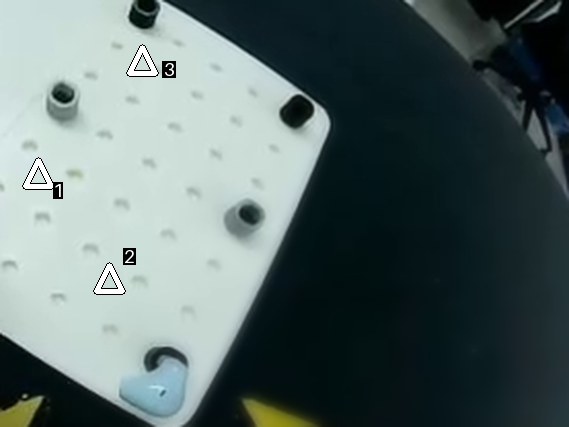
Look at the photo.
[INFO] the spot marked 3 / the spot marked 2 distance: 9.4cm
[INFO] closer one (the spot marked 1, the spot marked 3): the spot marked 1
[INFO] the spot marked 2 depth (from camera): 13.6cm
